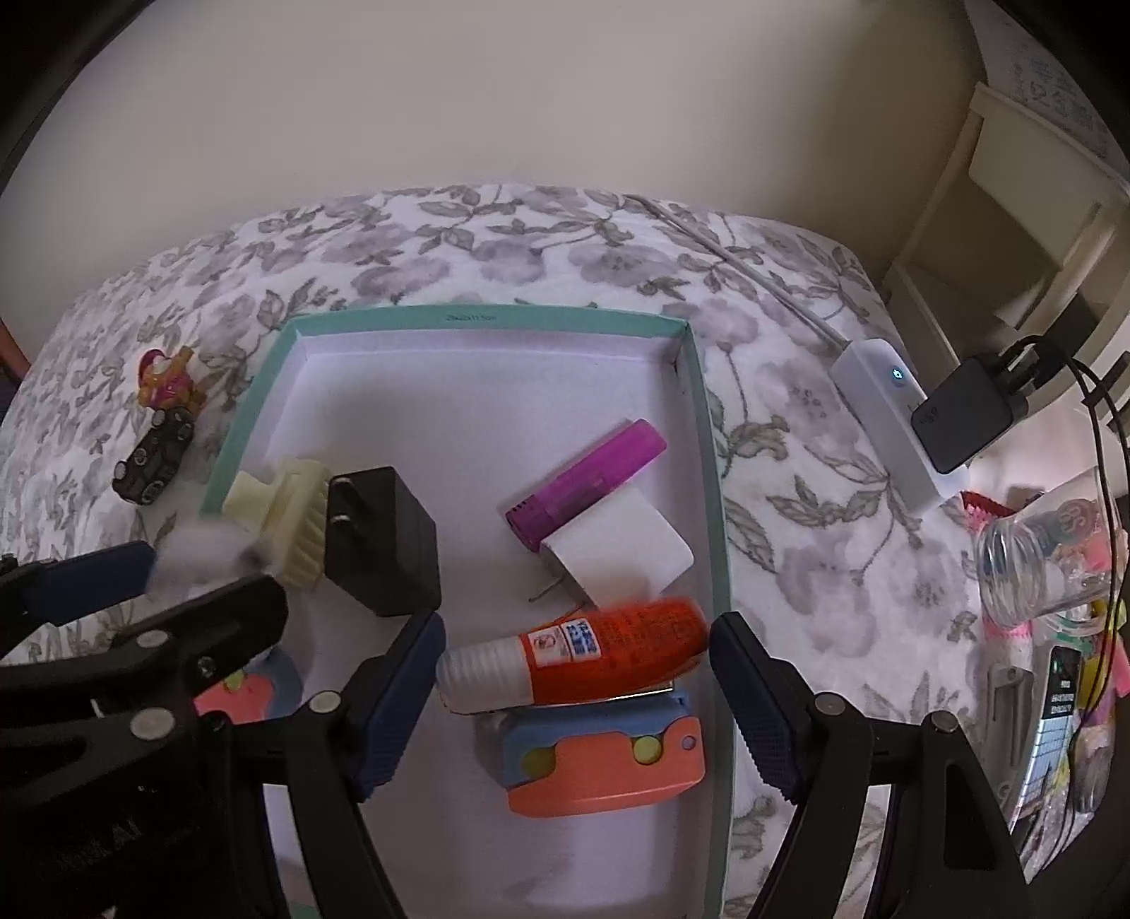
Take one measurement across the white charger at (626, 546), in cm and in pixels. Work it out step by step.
Real size ≈ 4.2 cm
Edge pixels: (579, 587), (663, 515)
Apparent size = sqrt((663 - 579)^2 + (587 - 515)^2) = 111 px
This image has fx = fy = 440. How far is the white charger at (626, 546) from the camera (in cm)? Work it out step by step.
Distance = focal length * real size / apparent size = 440 * 4.2 / 111 = 16.6 cm
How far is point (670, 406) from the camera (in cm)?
22.0
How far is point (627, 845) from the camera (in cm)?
13.0
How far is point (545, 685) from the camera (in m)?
0.107
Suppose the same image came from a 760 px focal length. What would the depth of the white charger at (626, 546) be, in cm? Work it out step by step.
Distance = focal length * real size / apparent size = 760 * 4.2 / 111 = 28.8 cm
